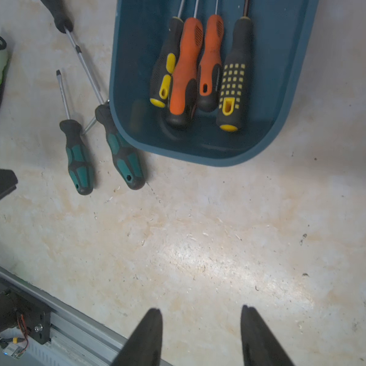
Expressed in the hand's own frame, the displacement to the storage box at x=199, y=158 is 0 cm to the left, 4 cm up and 10 cm forward.
